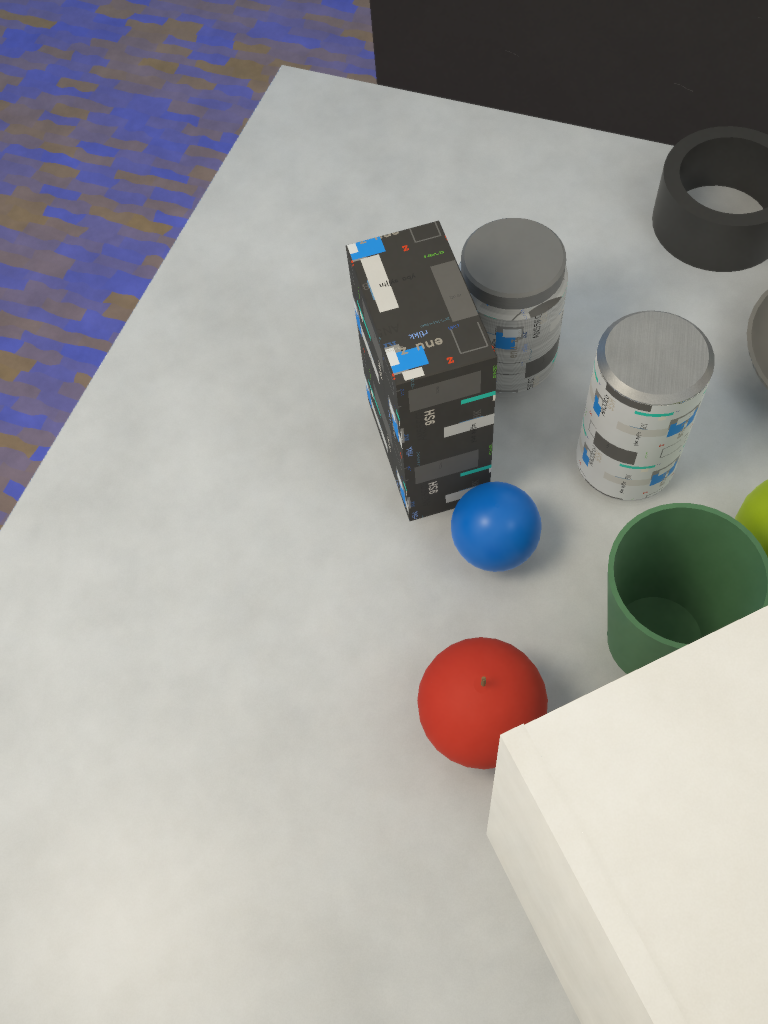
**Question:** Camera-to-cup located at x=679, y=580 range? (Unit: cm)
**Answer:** 59.9 centimeters

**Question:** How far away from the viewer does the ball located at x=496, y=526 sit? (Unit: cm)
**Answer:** 59.5 centimeters

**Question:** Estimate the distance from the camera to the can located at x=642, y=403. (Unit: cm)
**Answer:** 55.4 centimeters

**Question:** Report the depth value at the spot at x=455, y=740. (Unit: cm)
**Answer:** 53.7 centimeters

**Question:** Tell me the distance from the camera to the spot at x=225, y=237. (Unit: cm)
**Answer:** 78.8 centimeters

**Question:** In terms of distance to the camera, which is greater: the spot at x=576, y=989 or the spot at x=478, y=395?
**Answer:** the spot at x=478, y=395

